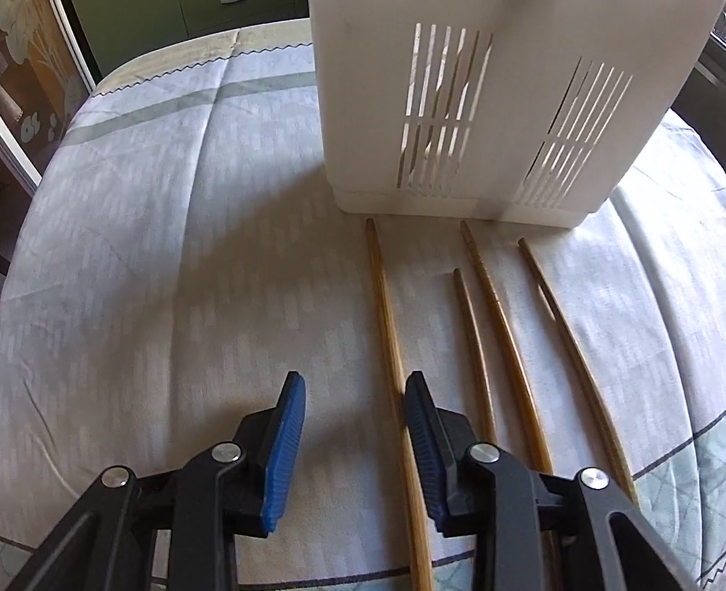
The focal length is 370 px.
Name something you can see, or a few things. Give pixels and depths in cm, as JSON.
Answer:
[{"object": "tablecloth", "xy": [146, 260], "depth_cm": 16.0}]

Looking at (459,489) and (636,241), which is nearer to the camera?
(459,489)

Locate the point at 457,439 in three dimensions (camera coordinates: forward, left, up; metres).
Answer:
(0.085, -0.024, -0.035)

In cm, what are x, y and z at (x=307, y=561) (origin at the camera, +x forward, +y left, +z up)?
(10.6, 1.9, -9.4)

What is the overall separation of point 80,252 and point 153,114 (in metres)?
0.122

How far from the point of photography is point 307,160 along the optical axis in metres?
0.189

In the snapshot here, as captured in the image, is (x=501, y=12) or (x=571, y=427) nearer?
(x=501, y=12)

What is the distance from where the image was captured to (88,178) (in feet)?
0.620

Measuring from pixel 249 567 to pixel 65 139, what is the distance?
0.322 m

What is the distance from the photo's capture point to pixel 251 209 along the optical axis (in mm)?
174

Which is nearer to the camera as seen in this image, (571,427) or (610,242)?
(571,427)

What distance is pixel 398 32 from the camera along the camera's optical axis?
88 millimetres

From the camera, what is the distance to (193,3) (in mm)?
1012

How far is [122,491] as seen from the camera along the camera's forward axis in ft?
0.194

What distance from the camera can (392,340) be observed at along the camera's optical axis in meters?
0.142

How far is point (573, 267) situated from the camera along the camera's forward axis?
16.2cm

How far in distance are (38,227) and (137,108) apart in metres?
0.120

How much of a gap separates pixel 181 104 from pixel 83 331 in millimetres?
175
